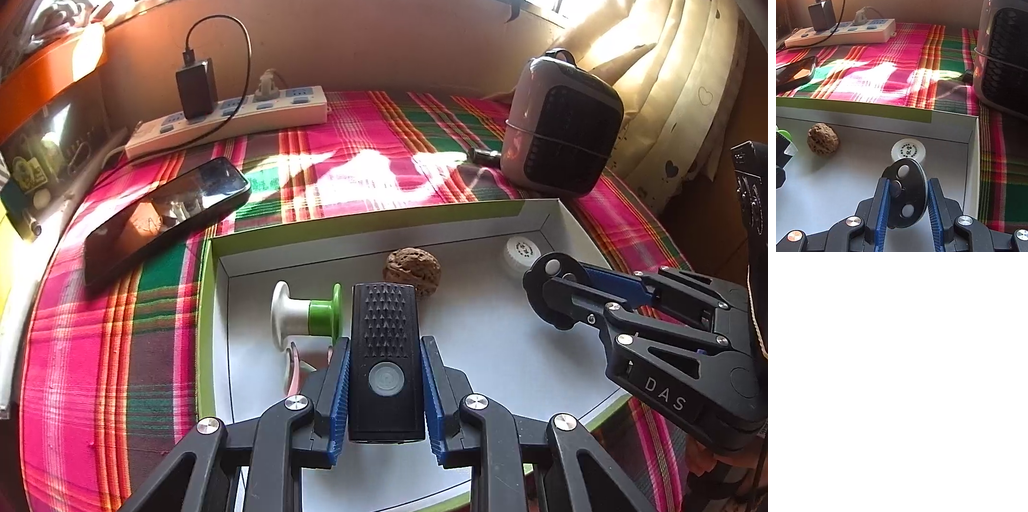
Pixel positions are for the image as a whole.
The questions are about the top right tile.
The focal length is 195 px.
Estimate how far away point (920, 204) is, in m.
0.11
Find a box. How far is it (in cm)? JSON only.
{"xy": [832, 192], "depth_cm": 15.0}
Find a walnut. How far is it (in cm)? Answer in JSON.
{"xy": [822, 139], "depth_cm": 15.6}
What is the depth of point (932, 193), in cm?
10.3
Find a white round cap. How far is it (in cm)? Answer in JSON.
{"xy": [908, 150], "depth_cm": 15.0}
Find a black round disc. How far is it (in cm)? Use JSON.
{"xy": [906, 196], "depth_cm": 11.4}
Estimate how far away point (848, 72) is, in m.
0.26
